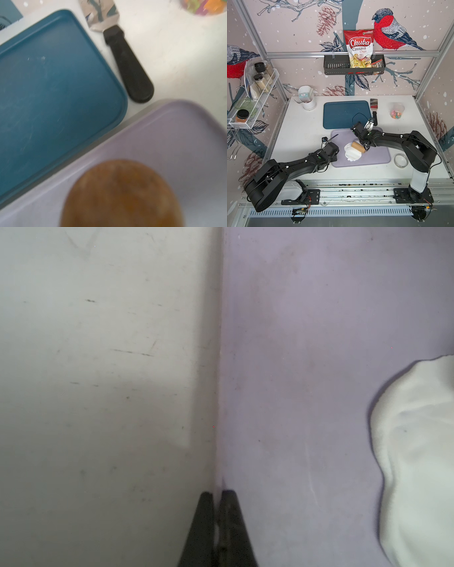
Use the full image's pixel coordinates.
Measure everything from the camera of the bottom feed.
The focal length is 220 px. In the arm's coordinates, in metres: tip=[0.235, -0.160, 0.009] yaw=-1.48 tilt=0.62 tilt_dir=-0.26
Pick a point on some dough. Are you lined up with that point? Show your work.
Dough: pixel (436, 455)
Spot straight below the gripper: (211, 497)
Offset right in the image ≈ 0.120 m
Offset up in the image ≈ 0.012 m
Image right, in the arm's axes = (cos(yaw), sin(yaw)) = (cos(-1.48), sin(-1.48)) = (0.091, -0.996)
Image up, in the arm's axes = (-sin(yaw), cos(yaw)) = (0.996, 0.091)
Move = offset right × image right + offset up × image up = 0.120 × (0.091, -0.996) + 0.012 × (0.996, 0.091) = (0.023, -0.118) m
New position = tip + move = (0.235, -0.160) + (0.023, -0.118) = (0.258, -0.278) m
Distance to move = √(0.023² + (-0.118)²) = 0.120 m
Lined up (within 0.02 m)? 0.120 ≥ 0.02, so no
